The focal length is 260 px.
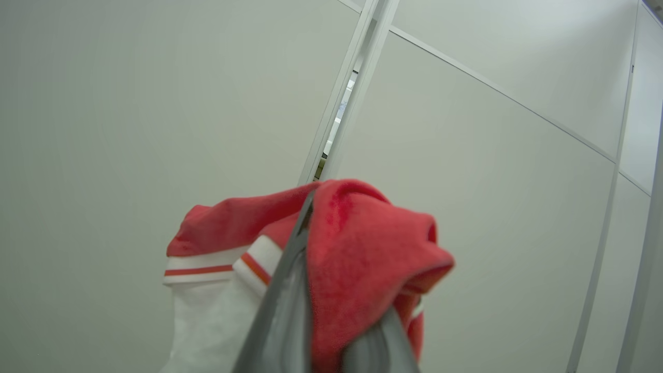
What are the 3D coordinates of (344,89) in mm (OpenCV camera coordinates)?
(37, -228, 601)

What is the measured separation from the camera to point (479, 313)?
71.0 cm

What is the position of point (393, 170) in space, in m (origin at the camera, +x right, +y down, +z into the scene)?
(0.162, -0.038, 0.634)

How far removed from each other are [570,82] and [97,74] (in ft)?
4.289

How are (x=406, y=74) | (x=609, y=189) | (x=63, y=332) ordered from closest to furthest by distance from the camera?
(x=63, y=332)
(x=406, y=74)
(x=609, y=189)

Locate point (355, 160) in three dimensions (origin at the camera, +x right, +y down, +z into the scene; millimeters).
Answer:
(63, -59, 607)

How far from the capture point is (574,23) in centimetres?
81.7

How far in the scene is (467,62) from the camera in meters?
0.689

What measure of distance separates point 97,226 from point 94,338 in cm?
21.5

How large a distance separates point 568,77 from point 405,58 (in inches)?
24.92

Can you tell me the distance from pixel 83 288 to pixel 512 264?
105.3 centimetres

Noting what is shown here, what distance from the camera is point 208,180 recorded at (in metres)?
0.522

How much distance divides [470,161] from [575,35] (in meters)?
0.657

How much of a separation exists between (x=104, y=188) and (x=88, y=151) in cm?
7.4

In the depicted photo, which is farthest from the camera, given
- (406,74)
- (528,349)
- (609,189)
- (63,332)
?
(609,189)

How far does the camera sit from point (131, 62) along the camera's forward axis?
1.578 ft

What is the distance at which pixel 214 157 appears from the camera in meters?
0.526

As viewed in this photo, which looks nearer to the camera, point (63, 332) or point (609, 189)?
point (63, 332)

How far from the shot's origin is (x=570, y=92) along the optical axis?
0.808 m

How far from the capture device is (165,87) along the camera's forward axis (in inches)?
19.65

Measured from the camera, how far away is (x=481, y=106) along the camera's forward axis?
706mm

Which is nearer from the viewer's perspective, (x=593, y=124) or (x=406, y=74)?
(x=406, y=74)

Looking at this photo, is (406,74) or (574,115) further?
(574,115)
